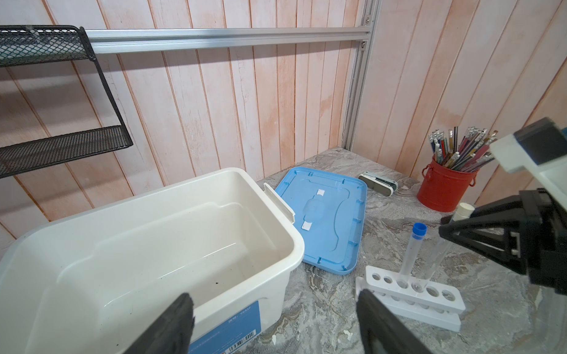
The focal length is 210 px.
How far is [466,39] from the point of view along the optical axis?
0.559 meters

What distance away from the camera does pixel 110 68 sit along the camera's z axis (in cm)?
36.0

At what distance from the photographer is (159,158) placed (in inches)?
18.16

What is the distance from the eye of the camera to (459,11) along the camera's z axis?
55.3cm

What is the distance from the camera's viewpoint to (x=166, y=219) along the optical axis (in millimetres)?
359

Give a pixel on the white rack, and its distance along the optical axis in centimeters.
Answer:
(409,297), 33.1 centimeters

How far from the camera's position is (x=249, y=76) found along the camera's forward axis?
1.761 feet

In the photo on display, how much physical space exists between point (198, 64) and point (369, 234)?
53.2 centimetres

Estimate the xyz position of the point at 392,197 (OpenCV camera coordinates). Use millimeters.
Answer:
(315, 56, 610)

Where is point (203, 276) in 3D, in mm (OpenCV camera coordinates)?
(-159, 184, 395)

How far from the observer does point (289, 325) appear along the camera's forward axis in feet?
1.099

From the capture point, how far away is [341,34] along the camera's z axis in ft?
2.023

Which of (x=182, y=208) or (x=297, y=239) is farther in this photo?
(x=182, y=208)

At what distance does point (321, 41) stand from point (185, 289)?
0.650 meters

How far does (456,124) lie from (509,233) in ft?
1.643

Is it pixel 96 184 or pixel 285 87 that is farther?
pixel 285 87

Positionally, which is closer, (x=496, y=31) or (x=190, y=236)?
(x=190, y=236)

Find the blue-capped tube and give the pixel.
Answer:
(418, 230)

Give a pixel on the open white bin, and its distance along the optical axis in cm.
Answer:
(282, 217), 28.7 cm

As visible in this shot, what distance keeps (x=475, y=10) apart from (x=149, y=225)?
850 millimetres
